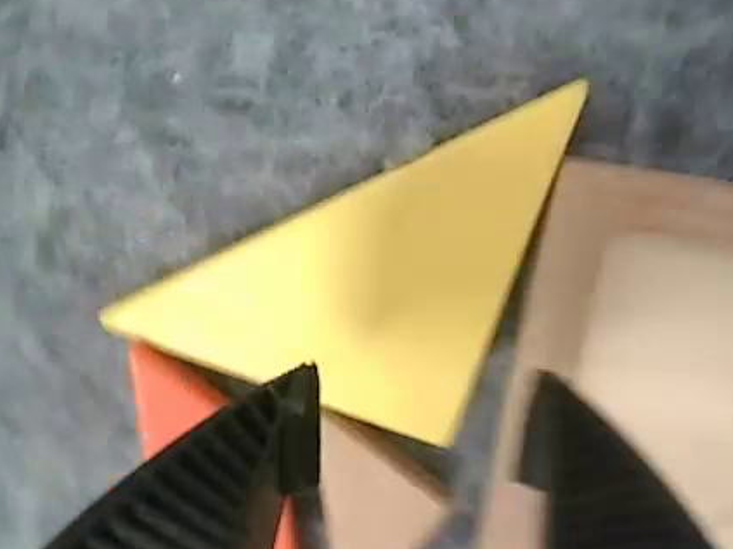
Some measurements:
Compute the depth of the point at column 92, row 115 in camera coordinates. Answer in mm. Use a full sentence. The z-distance from the camera to the point at column 92, row 115 is 146 millimetres.
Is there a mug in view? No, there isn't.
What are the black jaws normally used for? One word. Gripping
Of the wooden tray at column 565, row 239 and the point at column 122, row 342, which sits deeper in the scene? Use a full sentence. Comparing the wooden tray at column 565, row 239 with the point at column 122, row 342, the object at greater depth is the point at column 122, row 342.
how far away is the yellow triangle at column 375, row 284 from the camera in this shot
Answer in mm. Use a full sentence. The range from the camera to the yellow triangle at column 375, row 284 is 141 millimetres.
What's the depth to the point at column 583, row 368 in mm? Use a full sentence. Along the camera's viewing axis, the point at column 583, row 368 is 148 millimetres out.
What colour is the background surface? Mottled grey
